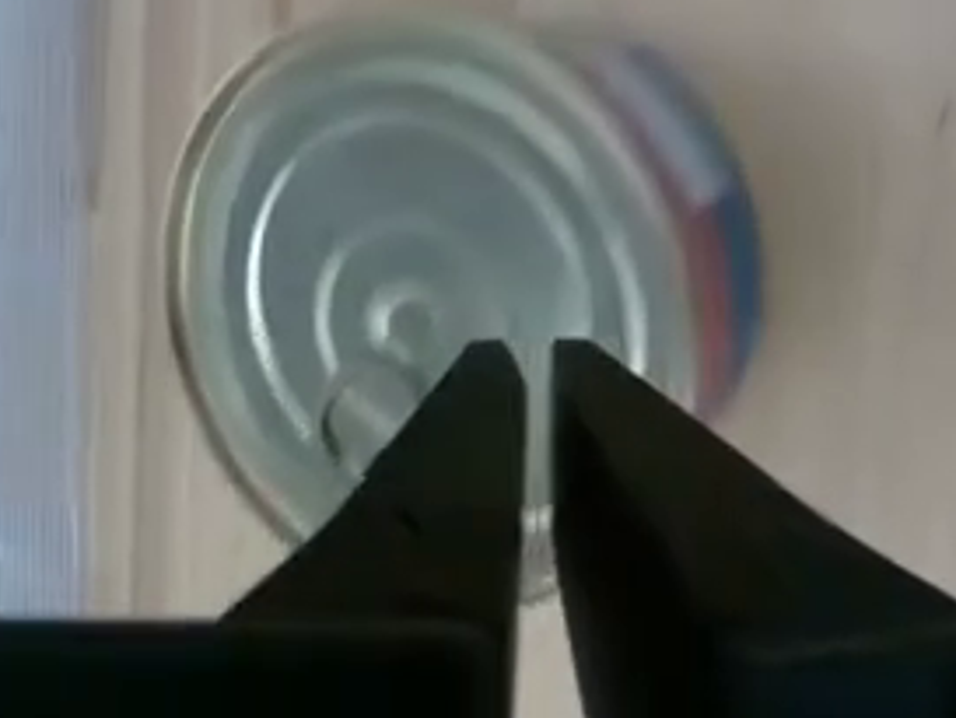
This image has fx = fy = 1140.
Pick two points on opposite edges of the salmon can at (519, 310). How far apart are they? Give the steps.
Actual size ≈ 8.4 cm
Endpoints: (170, 257), (755, 346)
Size in the image = √((755 - 170)² + (346 - 257)²) = 592 px
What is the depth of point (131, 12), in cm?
22.1
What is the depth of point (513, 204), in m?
0.134
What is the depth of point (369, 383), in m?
0.144
